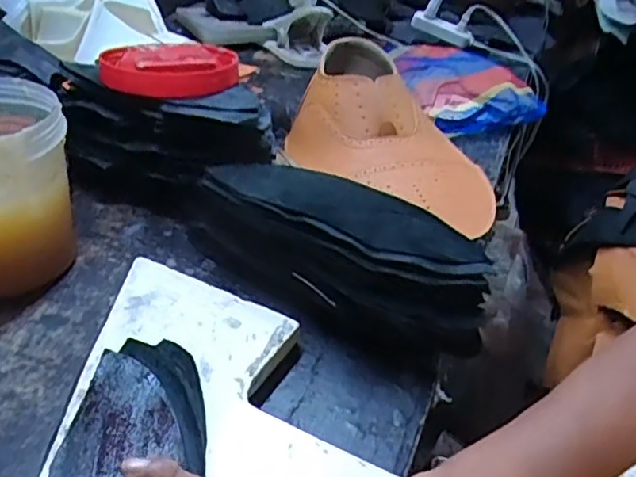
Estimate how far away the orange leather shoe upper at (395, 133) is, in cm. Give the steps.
Endpoints: (292, 122), (496, 208)
Actual size ≈ 23.3 cm
Size in the image = √((496 - 292)² + (208 - 122)²) = 221 px
Focal length ≈ 610 px
Distance = focal length · actual size / size in the image = 610 · 23.3 / 221 = 64.3 cm
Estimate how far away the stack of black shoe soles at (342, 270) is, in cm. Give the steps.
Endpoints: (195, 197), (484, 302)
Actual size ≈ 23.2 cm
Size in the image = √((484 - 195)² + (302 - 197)²) = 307 px
Distance = focal length · actual size / size in the image = 610 · 23.2 / 307 = 46.1 cm
